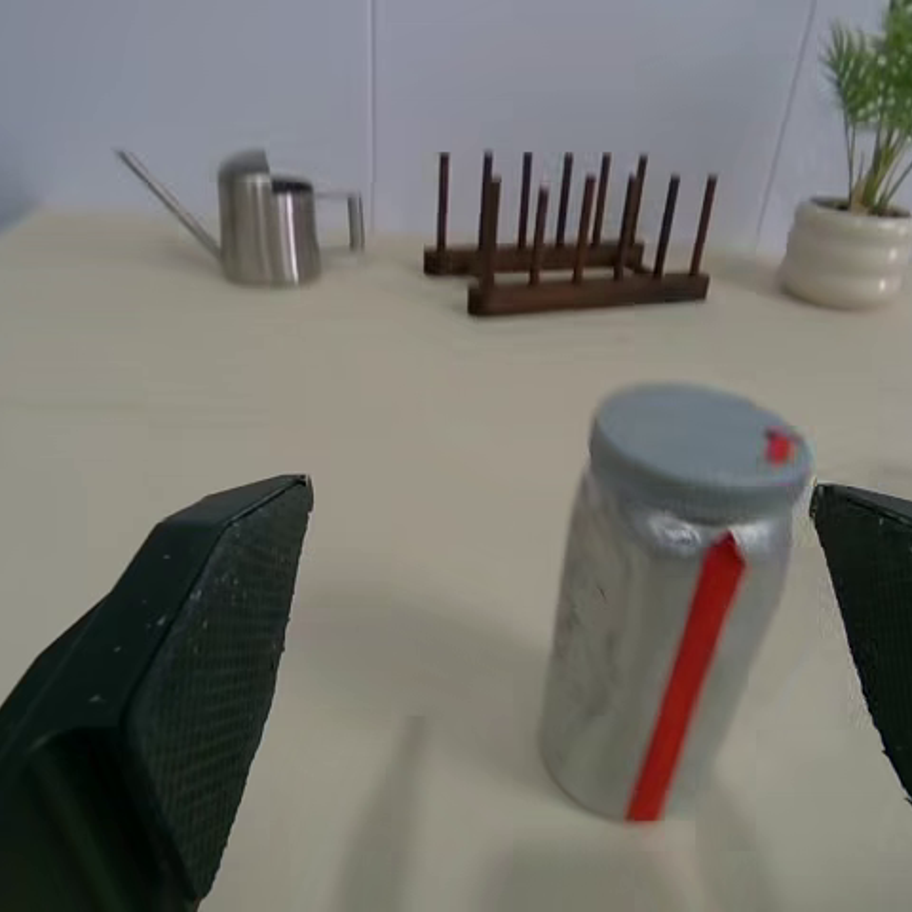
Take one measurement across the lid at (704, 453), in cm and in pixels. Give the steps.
Physical size ≈ 4.3 cm
Edges: (594, 426), (806, 479)
Apparent size = sqrt((806 - 594)^2 + (479 - 426)^2) = 219 px
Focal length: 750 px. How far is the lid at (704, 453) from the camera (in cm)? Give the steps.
Depth = focal length * physical size / apparent size = 750 * 4.3 / 219 = 14.7 cm
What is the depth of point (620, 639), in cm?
16.4
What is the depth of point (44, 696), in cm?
5.9
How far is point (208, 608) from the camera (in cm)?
7.0
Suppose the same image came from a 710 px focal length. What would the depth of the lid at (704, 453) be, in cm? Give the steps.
Depth = focal length * physical size / apparent size = 710 * 4.3 / 219 = 13.9 cm
